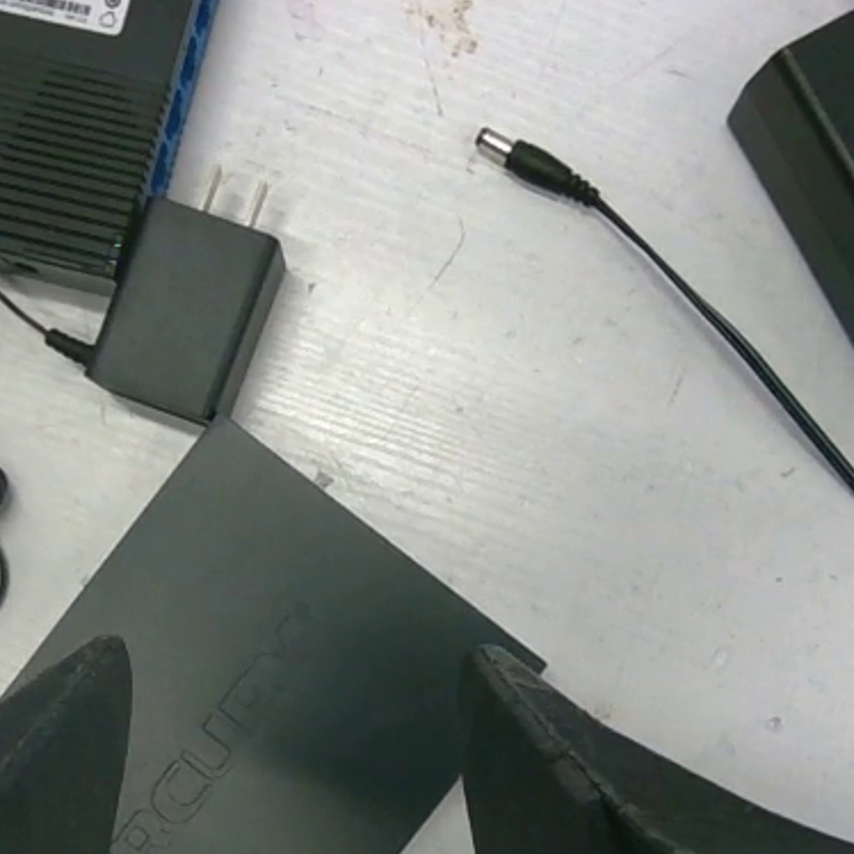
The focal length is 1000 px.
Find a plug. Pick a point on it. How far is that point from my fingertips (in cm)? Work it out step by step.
Where the fingertips would meet: pixel (289, 661), depth: about 14.9 cm
Plug: pixel (199, 279), depth: about 24.2 cm
Ahead = object depth - fingertip depth = 24.2 - 14.9 = 9.3 cm
Right of the fingertips: about -2.4 cm
Down from the fingertips: about -8.2 cm
Total distance = sqrt(ahead^2 + right^2 + down^2) = sqrt(9.3^2 + (-2.4)^2 + (-8.2)^2) = 12.6 cm
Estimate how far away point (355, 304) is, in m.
0.264
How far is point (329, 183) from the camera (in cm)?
26.6
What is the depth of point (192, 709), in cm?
23.9
